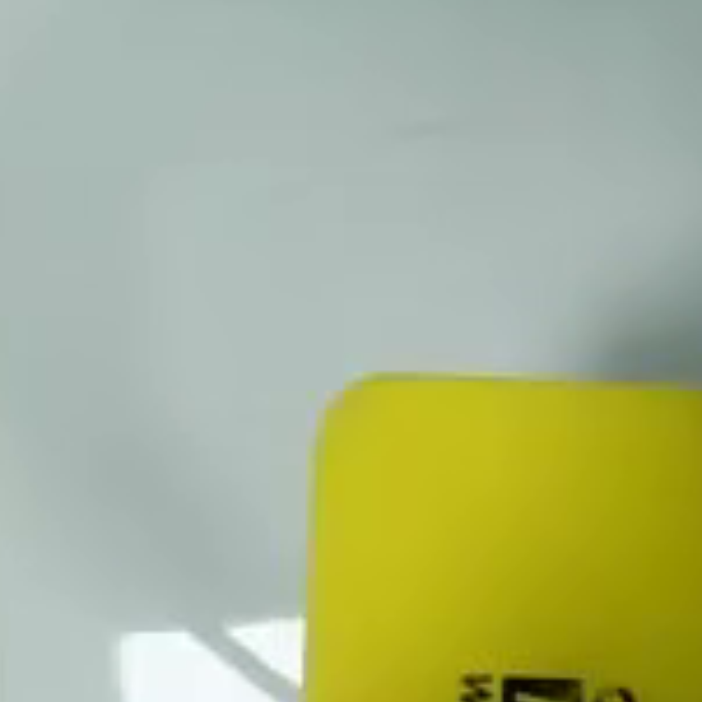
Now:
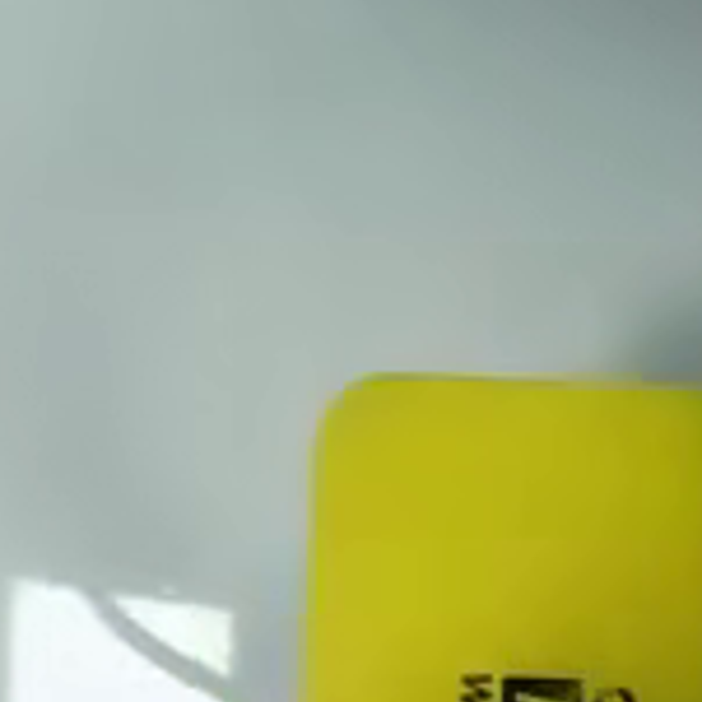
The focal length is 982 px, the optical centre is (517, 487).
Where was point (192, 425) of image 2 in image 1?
out of view
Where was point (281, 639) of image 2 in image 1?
out of view
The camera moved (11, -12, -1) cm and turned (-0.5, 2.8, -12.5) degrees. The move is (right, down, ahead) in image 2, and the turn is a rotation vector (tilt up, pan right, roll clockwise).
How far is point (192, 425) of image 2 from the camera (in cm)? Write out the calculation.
Match in image 1: out of view, so can't triangulate
Depth ≈ 20.9 cm
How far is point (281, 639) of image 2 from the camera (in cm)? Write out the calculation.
Match in image 1: out of view, so can't triangulate
Depth ≈ 20.8 cm
